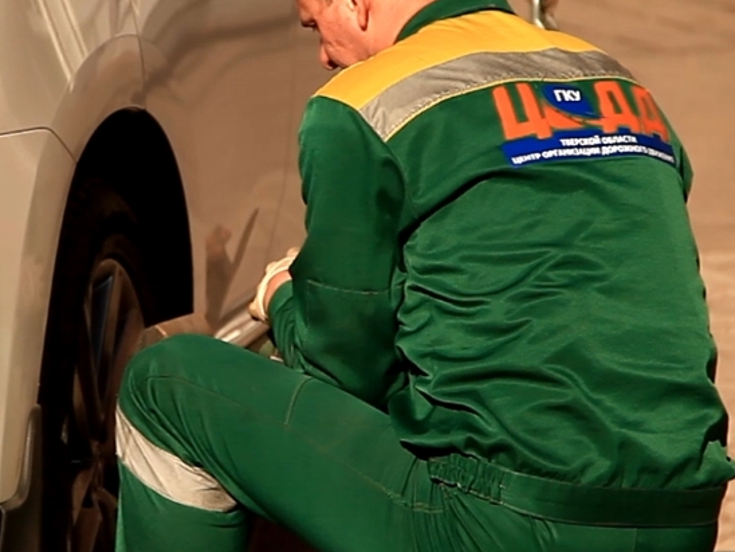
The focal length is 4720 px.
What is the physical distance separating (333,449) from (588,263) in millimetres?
475

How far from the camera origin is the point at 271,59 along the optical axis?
8.75 meters

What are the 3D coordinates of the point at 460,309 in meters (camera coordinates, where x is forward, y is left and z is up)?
(6.70, -0.13, -0.05)

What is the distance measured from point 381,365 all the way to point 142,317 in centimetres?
104

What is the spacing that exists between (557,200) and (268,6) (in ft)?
6.85

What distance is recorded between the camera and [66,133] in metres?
6.72

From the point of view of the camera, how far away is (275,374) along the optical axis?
693 centimetres

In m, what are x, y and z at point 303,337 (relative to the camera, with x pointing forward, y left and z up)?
(6.83, 0.09, -0.09)

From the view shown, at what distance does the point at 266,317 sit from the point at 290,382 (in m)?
0.34

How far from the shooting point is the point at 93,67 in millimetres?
6907

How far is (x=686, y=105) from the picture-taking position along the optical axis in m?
18.9

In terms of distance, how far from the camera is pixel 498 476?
6652 millimetres

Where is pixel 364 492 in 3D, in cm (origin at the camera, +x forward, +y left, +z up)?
(682, 0, -31)

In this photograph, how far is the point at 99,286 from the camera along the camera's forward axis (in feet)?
24.2

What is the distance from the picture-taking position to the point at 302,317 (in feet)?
22.3

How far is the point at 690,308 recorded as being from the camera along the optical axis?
22.4 feet

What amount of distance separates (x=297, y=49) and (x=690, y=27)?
1319cm

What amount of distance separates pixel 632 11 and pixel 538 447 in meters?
16.4
